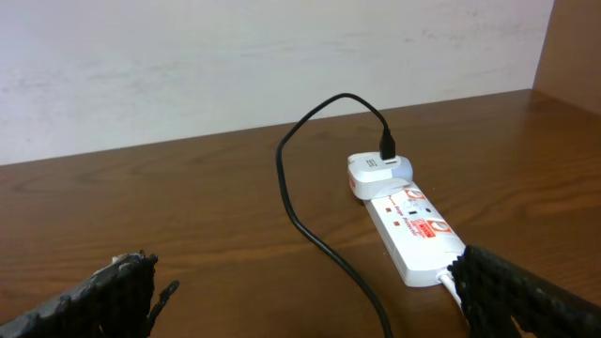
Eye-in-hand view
### Could you check if point (x=489, y=29) is closer to the camera than 120cm?
yes

### How far is point (x=20, y=35) from where the picture was taken, in cm?
49.5

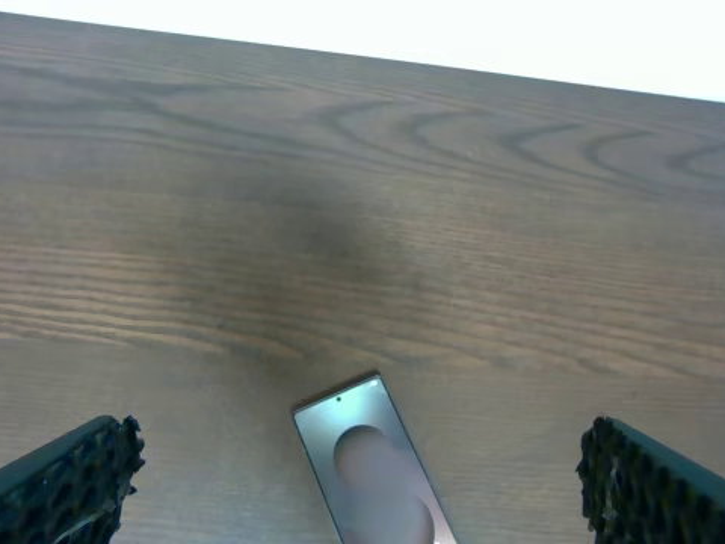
### Could you check if point (x=506, y=484) is closer to the camera than 85cm?
yes

### How far is point (x=339, y=200) from where the picture was taken, in cm?
47.2

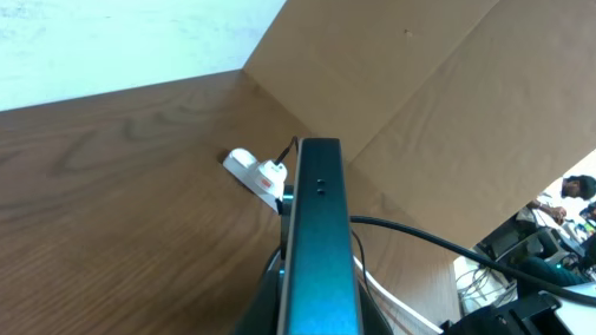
### Could you check if point (x=332, y=112) is closer to the camera than 200cm?
yes

### How far is point (x=13, y=159) from where the picture was taken, in cm?
45.0

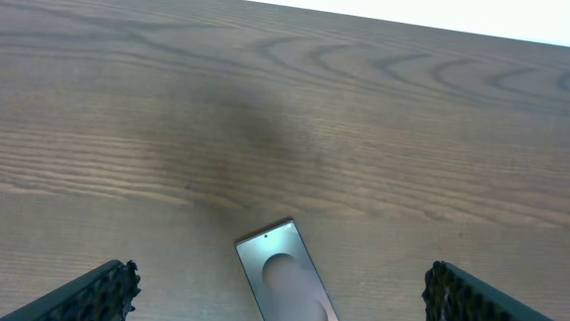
### Could you check if point (x=85, y=234) is closer to the camera than 50cm?
yes

### How far is point (x=211, y=280) from where the picture was taken, in cm?
35.4

